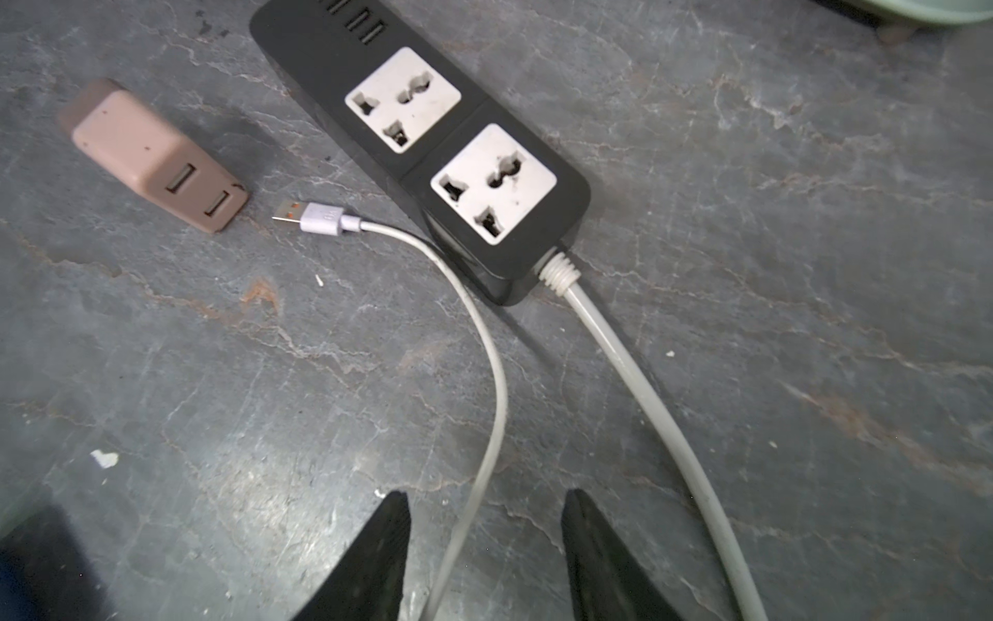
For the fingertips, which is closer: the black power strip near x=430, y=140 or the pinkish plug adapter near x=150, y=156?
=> The black power strip.
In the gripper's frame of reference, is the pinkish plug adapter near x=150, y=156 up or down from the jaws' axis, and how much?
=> Up by 7.8 cm.
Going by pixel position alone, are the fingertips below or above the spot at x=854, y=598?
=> Above.
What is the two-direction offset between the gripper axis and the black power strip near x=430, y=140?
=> Left by 2.3 cm, up by 8.2 cm.
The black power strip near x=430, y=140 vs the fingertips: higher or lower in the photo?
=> Higher.
